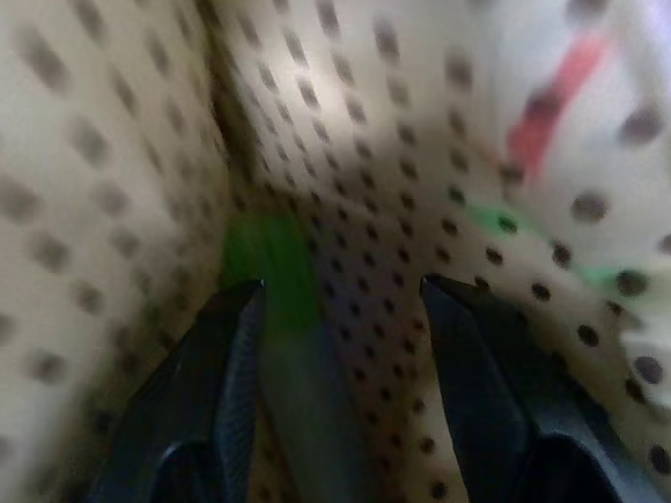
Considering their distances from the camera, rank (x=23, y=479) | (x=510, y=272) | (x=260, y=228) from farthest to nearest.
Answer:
(x=260, y=228) → (x=510, y=272) → (x=23, y=479)

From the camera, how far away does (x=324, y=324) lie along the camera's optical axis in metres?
0.131

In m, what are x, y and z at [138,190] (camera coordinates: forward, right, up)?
(0.075, -0.033, 0.010)

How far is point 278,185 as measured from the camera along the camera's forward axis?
130 millimetres

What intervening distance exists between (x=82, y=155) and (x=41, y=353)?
0.094 feet

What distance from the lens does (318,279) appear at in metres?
0.129

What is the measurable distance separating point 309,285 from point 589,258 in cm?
7.6

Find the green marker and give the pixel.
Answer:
(278,312)

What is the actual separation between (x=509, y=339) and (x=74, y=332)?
0.221 ft

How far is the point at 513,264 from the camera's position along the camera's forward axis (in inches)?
3.44

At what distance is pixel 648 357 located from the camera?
6.4cm

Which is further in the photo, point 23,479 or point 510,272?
point 510,272

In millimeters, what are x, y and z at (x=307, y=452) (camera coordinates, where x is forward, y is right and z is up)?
(125, -8, -55)

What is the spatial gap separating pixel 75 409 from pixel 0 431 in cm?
1.1

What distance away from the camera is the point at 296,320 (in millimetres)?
127

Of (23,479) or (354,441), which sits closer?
(23,479)

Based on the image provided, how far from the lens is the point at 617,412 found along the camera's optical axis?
69 millimetres

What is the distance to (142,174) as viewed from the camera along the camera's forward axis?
0.250 feet
